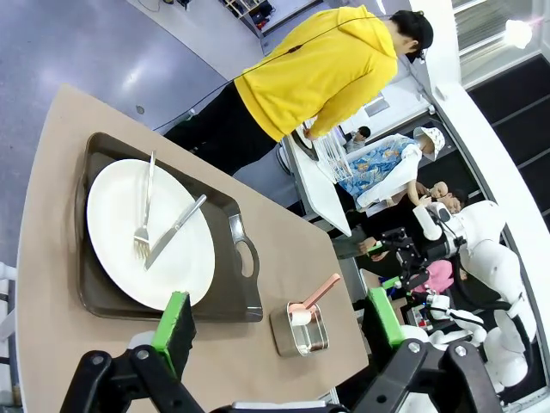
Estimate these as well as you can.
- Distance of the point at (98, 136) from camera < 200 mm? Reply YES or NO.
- NO.
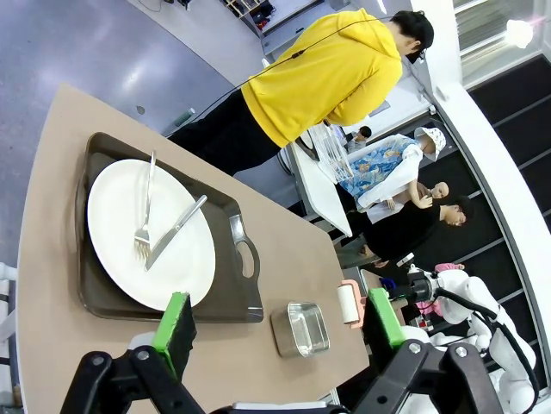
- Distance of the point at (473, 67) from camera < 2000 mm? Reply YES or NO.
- NO.
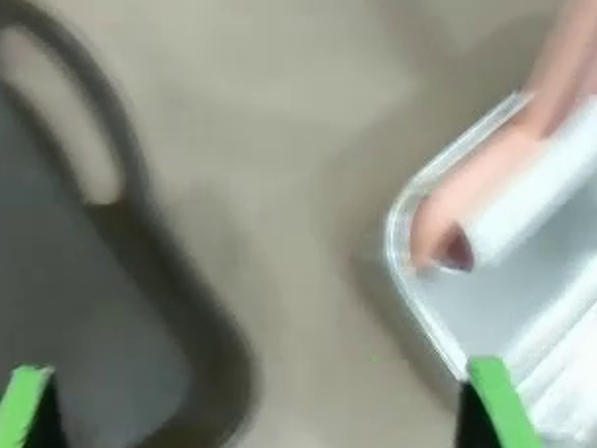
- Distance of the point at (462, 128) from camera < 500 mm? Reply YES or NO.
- YES.
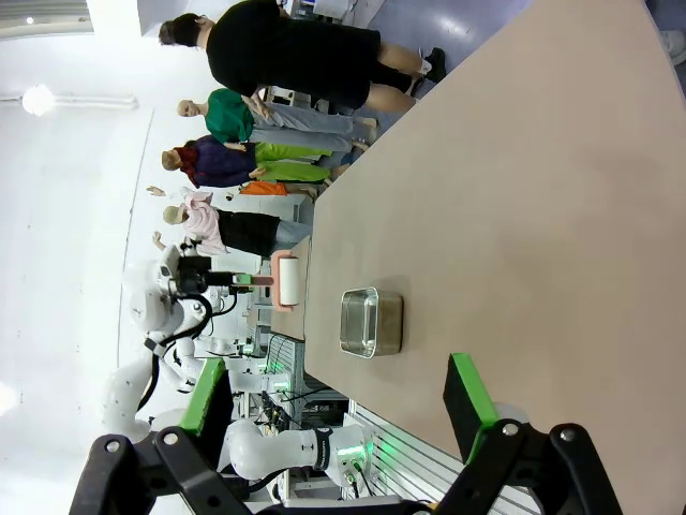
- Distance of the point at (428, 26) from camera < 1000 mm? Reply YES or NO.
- NO.
